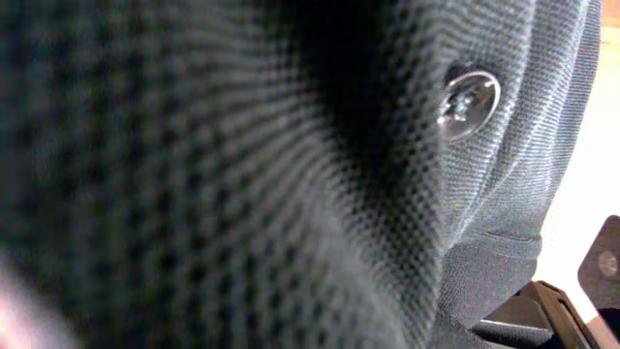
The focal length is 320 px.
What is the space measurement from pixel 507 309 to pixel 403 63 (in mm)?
146

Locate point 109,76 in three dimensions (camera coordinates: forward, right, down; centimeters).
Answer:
(4.3, -2.8, -1.4)

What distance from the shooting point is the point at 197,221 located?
0.047 metres

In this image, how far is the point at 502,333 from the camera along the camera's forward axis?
0.145 metres

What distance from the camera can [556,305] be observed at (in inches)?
6.02

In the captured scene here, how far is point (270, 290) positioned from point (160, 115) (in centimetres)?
3.2

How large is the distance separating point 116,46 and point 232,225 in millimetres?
30

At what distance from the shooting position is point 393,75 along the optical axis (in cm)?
6.1

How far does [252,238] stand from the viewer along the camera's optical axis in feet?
0.164

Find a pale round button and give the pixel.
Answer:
[467, 100]

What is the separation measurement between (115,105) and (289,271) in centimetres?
3.6

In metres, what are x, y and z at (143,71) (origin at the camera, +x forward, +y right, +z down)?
(0.044, -0.024, -0.015)

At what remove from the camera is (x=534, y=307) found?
15.1 cm

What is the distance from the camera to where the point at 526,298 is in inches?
6.15

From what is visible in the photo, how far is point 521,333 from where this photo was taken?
0.144 metres
